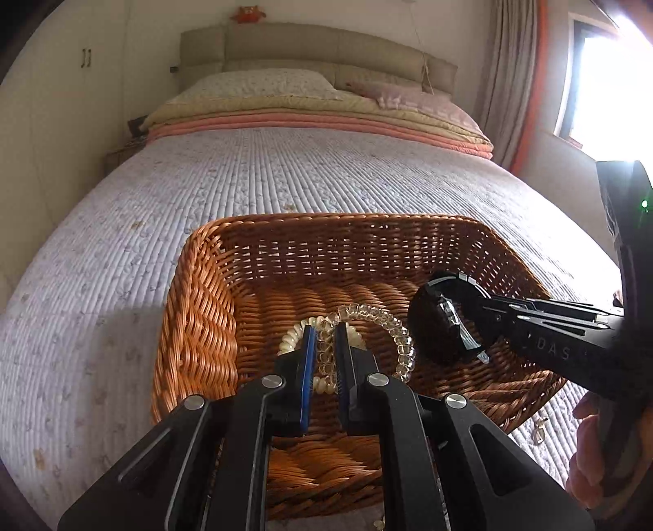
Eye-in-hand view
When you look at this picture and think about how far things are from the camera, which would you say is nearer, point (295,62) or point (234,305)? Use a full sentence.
Of point (295,62) and point (234,305), the lower depth value goes to point (234,305).
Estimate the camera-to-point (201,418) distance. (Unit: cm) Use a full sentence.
In camera coordinates, point (201,418) has a depth of 5.7 cm.
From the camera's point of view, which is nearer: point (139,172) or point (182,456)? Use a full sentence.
Out of point (139,172) and point (182,456), closest to the camera is point (182,456).
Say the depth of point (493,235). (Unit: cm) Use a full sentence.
Along the camera's viewing axis, point (493,235) is 21.9 cm out.
